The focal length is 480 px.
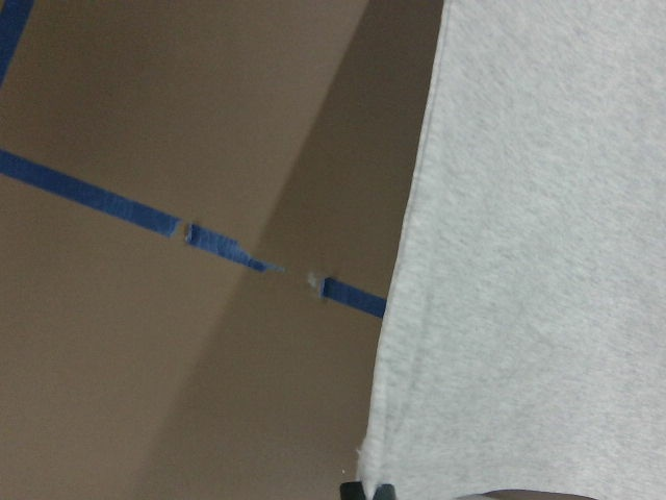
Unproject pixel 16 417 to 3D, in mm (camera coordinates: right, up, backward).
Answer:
(-137, -71, -208)

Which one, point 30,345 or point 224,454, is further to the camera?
point 224,454

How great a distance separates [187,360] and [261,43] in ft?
0.487

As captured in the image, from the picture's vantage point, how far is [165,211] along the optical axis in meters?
0.216

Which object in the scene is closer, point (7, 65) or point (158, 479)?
point (7, 65)

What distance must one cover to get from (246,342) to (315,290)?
4.1 centimetres

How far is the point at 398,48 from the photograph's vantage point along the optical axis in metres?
0.230

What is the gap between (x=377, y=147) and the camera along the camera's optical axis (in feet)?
0.763

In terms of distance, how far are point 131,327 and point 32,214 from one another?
63 mm

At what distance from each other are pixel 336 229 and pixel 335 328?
4.9 cm

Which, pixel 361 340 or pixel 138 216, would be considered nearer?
pixel 138 216

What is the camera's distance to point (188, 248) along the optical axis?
0.218 metres

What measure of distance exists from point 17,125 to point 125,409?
0.428 ft

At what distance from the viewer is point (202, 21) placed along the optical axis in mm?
213

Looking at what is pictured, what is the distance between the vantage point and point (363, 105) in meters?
0.230

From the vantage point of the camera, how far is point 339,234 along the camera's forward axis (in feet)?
0.765

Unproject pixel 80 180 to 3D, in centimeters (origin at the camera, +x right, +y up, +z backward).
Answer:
(-10.8, 3.1, -20.7)

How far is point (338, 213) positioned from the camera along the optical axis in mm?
232

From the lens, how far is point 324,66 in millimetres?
225

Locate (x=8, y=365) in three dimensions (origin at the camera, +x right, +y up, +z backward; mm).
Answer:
(-138, -48, -205)

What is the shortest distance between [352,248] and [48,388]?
0.487ft
